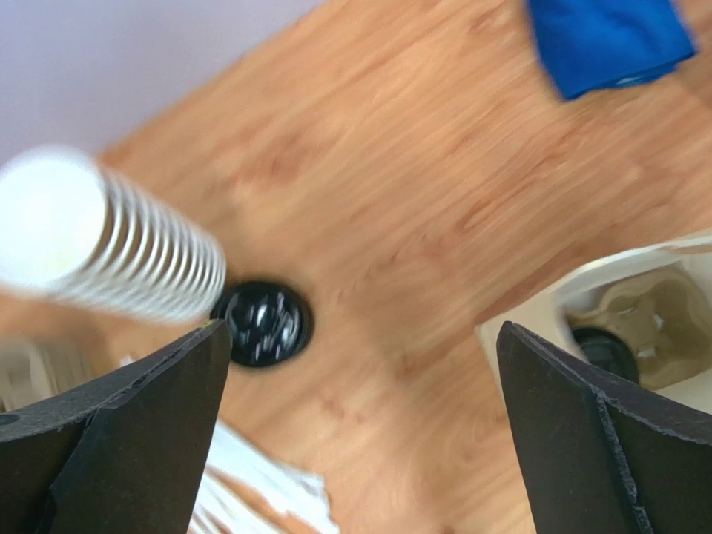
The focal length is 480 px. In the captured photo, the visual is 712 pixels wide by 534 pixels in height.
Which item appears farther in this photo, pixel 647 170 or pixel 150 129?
pixel 150 129

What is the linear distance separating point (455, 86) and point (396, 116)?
0.08m

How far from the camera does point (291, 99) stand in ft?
1.95

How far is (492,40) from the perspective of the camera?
0.59 meters

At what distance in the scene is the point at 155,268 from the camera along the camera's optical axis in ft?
1.15

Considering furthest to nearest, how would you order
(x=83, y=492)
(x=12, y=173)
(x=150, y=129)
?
1. (x=150, y=129)
2. (x=12, y=173)
3. (x=83, y=492)

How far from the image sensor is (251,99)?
59.9 cm

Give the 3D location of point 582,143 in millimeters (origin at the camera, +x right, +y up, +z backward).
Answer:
(262, 143, -549)

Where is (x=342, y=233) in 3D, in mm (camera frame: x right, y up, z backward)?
(-15, 38, -553)

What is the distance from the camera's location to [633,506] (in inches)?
2.82

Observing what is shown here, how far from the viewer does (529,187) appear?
0.54 meters

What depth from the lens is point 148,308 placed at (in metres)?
0.38

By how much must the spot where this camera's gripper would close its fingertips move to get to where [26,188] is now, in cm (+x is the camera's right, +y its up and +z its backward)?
(-21.0, 7.0, -15.7)

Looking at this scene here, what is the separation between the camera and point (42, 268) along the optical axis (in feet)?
0.95

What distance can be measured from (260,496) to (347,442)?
104 millimetres

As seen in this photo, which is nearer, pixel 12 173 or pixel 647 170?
pixel 12 173

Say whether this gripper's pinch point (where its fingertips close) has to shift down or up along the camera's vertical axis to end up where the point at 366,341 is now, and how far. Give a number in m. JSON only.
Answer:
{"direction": "down", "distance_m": 0.061}

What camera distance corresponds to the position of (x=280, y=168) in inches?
22.71

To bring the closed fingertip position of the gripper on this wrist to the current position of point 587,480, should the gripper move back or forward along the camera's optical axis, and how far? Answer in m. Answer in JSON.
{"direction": "back", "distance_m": 0.062}

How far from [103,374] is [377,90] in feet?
1.50

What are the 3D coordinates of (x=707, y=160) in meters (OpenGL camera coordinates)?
(0.397, 0.120, -0.531)

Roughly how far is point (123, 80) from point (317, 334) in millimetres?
352

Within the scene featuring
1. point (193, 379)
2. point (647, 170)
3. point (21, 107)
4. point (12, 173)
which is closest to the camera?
point (193, 379)

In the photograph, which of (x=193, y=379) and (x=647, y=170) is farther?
(x=647, y=170)

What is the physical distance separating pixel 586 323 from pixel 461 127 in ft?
0.86

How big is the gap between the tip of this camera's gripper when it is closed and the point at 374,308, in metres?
0.38

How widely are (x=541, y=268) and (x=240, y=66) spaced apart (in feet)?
1.45
